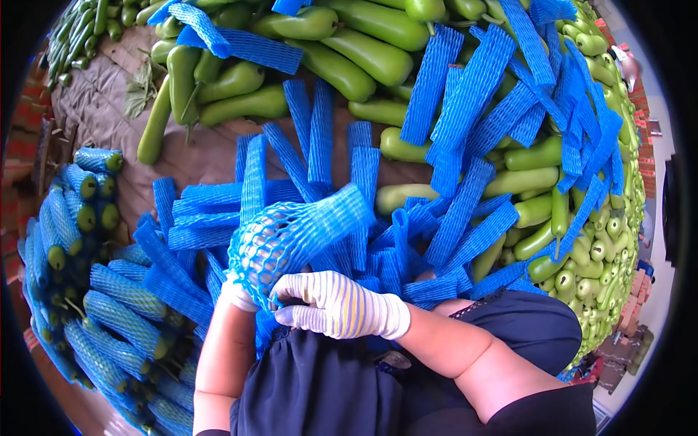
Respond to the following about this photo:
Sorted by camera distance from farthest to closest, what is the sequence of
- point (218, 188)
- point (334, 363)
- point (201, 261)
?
1. point (201, 261)
2. point (218, 188)
3. point (334, 363)

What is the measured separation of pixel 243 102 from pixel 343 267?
0.389m

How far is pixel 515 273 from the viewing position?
0.448m

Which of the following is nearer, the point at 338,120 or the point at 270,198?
the point at 270,198

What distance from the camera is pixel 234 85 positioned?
0.334m

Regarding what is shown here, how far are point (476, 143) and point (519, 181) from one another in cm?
15.7

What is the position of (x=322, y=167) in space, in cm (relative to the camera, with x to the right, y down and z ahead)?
(-3.1, -7.9, 40.3)

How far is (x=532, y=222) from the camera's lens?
0.364 m

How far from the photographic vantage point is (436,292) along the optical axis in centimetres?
41.7

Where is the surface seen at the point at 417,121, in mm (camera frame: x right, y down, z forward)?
(145, -167, 375)

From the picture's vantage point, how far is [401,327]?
0.212 meters

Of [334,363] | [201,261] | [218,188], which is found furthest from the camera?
[201,261]

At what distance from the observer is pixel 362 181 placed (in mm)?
419

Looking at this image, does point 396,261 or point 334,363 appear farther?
point 396,261

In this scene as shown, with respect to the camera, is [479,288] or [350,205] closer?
[350,205]

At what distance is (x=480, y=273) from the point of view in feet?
1.583

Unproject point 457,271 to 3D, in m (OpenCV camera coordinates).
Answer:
(0.254, 0.130, 0.421)

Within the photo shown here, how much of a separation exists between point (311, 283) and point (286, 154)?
270mm

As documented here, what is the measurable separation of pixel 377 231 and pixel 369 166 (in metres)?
0.135

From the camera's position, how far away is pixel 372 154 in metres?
0.425

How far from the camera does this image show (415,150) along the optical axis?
430 millimetres

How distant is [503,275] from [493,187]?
0.775ft

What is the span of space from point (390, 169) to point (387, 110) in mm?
129
